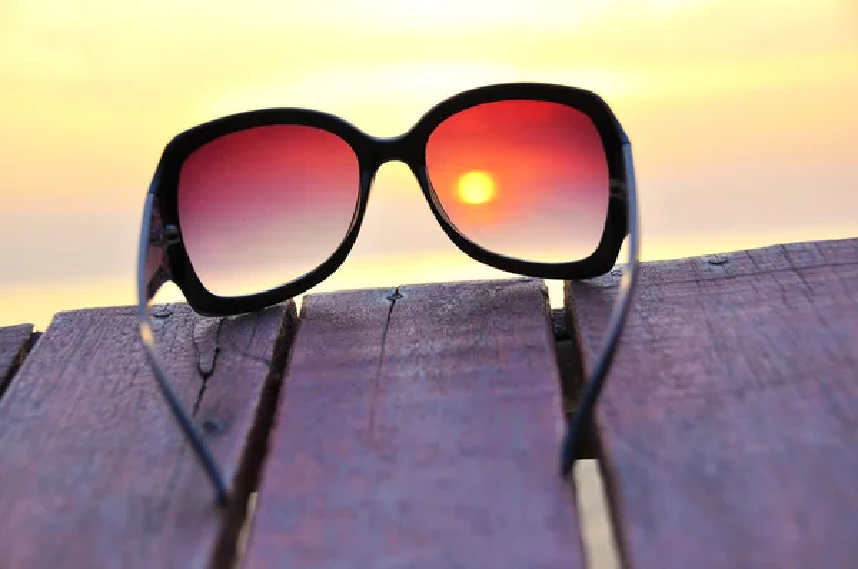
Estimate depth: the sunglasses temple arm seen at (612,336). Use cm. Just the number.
36
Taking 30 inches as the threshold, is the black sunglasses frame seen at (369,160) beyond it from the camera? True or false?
False
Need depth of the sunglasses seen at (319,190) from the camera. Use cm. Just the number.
47
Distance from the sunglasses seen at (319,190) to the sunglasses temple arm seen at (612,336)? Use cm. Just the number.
14
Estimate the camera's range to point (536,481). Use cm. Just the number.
35
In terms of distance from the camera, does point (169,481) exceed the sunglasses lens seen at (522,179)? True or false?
False
